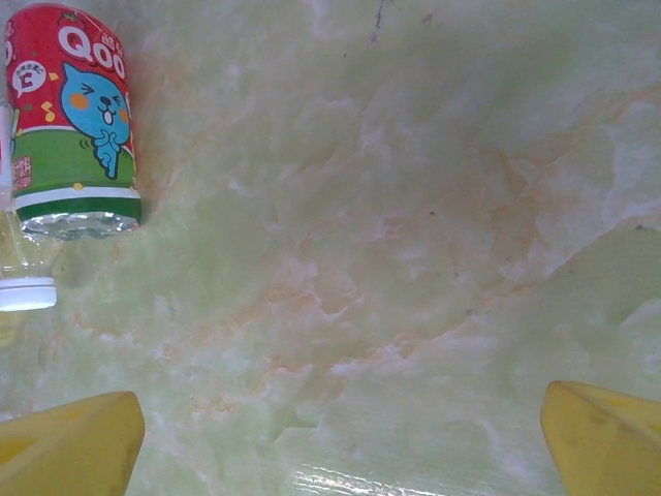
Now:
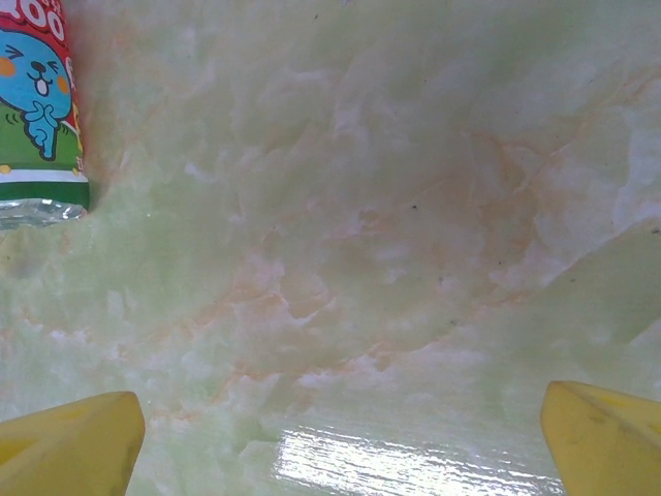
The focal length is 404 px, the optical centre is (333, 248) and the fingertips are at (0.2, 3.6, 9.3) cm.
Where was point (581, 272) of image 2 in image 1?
[578, 264]
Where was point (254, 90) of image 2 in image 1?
[291, 117]
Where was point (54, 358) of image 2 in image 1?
[102, 359]
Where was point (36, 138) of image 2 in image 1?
[103, 160]
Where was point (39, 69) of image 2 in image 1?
[106, 103]
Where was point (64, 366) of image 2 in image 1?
[112, 366]
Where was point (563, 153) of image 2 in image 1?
[558, 164]
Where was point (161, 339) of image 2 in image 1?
[204, 338]
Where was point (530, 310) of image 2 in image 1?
[534, 299]
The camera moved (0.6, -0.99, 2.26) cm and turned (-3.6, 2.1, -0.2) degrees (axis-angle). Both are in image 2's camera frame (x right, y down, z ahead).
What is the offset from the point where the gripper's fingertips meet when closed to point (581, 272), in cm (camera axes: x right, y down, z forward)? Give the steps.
Same point in image 1: (578, 264)
Lens distortion: small
Corrected for the turn = (578, 264) rotated by (3.6, -2.1, 0.2) degrees = (558, 239)
Disparity in y = 239 - 272 = -33 px
Pixels from centre = 239 - 248 = -9 px
Depth = (focal length * move down - pixels from centre * move ahead) / disparity = (404 * (-0.99) - (-9) * 2.26) / (-33) = (-399.96 - (-20.34)) / (-33) = -379.62 / (-33) = 11.5 cm
Right of the camera = (x - centre x) * depth / focal length = (581 - 333) * 11.5 / 404 = 7.1 cm
Down from the camera = (y - centre y) * depth / focal length = (272 - 248) * 11.5 / 404 = 0.7 cm
From the fingertips = (right, down, depth) - fingertips = (7.1, 0.7, 11.5) - (0.2, 3.6, 9.3) = (6.9, -2.9, 2.2) cm
Between the fingers? no
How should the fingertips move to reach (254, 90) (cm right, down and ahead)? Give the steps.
Same point in image 1: (291, 117)
Lens distortion: small
Corrected for the turn = (291, 117) rotated by (3.6, -2.1, 0.2) degrees = (275, 87)
Disparity in x = 275 - 254 = 21 px
Pixels from centre = 275 - 333 = -58 px
Depth = (focal length * move right - pixels from centre * move ahead) / disparity = (404 * 0.6 - (-58) * 2.26) / 21 = (242.4 - (-131.08)) / 21 = 373.48 / 21 = 17.8 cm
Right of the camera = (x - centre x) * depth / focal length = (254 - 333) * 17.8 / 404 = -3.5 cm
Down from the camera = (y - centre y) * depth / focal length = (90 - 248) * 17.8 / 404 = -7.0 cm
From the fingertips = (right, down, depth) - fingertips = (-3.5, -7.0, 17.8) - (0.2, 3.6, 9.3) = (-3.7, -10.6, 8.5) cm
Between the fingers? no
